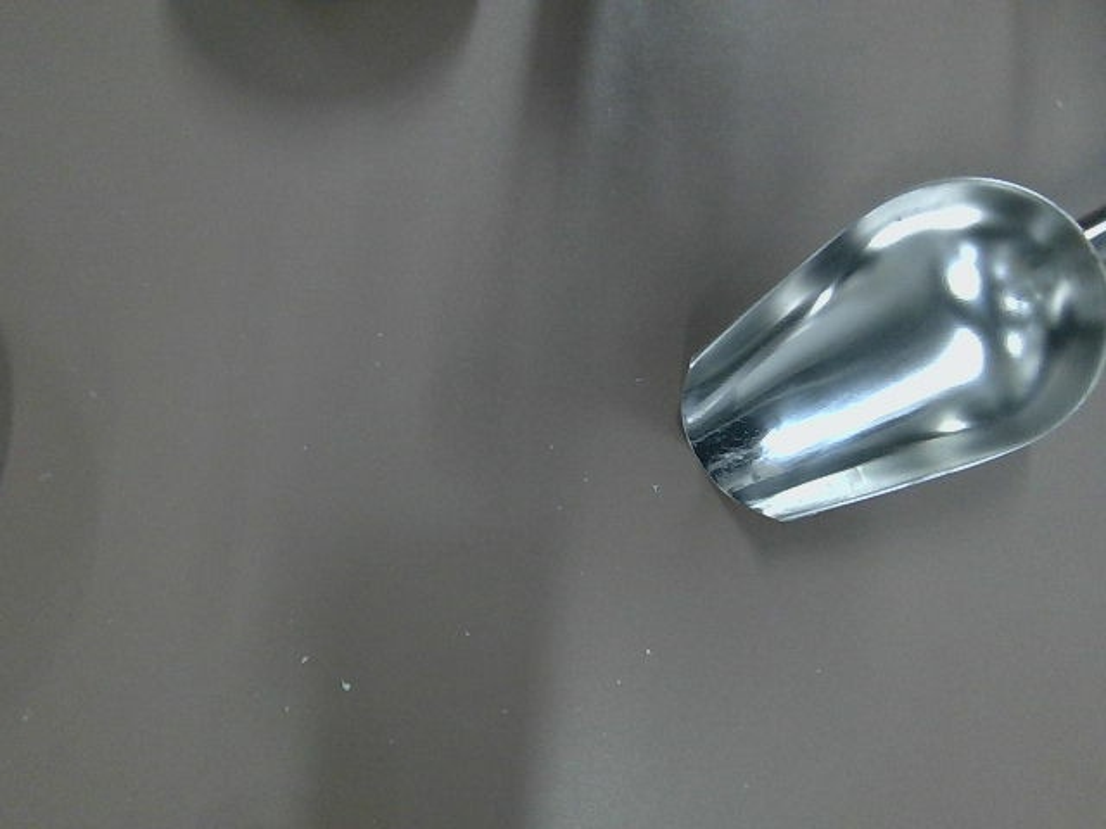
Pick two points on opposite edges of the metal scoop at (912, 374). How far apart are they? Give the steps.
Actual size ≈ 9.9 cm
Endpoints: (860, 217), (946, 476)
Apparent size = √((946 − 860)² + (476 − 217)²) = 273 px
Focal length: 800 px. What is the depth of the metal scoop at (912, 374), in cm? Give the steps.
Distance = focal length × actual size ÷ apparent size = 800 × 9.9 ÷ 273 = 29.0 cm
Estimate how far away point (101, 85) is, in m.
0.336
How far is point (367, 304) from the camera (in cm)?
32.4
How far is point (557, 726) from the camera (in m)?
0.308
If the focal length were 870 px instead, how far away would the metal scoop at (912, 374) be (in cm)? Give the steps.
Distance = focal length × actual size ÷ apparent size = 870 × 9.9 ÷ 273 = 31.5 cm
